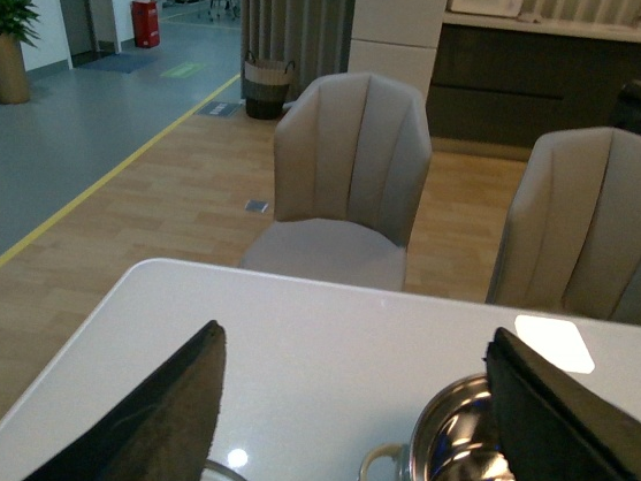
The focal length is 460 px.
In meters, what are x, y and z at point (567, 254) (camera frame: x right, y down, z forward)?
(0.624, 0.036, 1.162)

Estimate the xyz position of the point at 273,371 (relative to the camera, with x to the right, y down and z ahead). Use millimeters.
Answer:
(-62, 172, 602)

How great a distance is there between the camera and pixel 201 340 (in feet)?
0.300

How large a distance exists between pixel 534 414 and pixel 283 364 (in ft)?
1.824

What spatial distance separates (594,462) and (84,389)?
0.593m

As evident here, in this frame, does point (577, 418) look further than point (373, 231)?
No

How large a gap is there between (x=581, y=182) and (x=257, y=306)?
2.804 ft

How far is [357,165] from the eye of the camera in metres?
1.493

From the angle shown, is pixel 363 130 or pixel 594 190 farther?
pixel 363 130

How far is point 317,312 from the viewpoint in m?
0.707

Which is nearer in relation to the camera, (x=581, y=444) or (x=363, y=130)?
(x=581, y=444)

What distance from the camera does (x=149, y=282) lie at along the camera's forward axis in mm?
729

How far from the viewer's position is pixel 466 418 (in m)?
0.411

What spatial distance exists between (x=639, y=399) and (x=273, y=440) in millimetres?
491

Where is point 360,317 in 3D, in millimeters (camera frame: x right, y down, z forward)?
(62, 118, 708)

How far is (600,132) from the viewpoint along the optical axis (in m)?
1.111

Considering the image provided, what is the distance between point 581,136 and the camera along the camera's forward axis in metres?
1.097

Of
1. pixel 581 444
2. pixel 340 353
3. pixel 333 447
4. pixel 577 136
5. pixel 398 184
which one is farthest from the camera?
pixel 398 184

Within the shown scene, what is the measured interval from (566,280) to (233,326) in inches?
36.77

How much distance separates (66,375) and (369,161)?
3.616 feet

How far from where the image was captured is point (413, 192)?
1366 mm

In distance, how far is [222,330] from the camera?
3.95 inches

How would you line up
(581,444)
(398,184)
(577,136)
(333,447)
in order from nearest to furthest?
1. (581,444)
2. (333,447)
3. (577,136)
4. (398,184)
